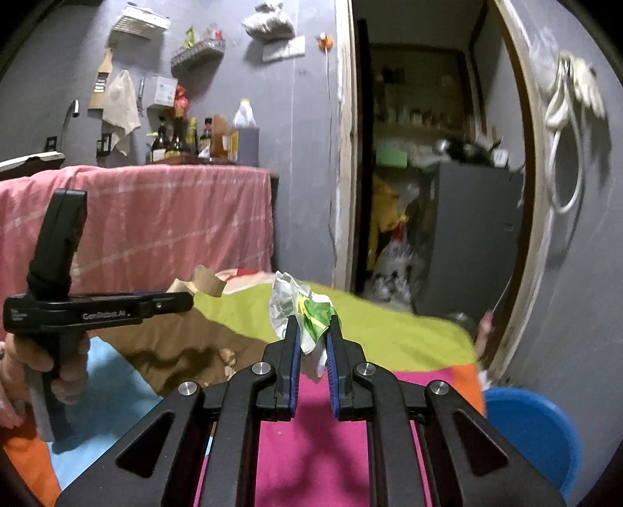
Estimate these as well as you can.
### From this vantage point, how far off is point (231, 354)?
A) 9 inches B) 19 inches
A

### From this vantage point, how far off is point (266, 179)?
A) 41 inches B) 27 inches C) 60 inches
B

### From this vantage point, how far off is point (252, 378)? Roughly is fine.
3 inches.

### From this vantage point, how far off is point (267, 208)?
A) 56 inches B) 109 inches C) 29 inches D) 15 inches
C

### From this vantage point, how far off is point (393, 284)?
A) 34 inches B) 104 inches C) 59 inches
C

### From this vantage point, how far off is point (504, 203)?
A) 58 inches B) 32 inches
B

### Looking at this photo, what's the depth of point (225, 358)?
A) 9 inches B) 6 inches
A

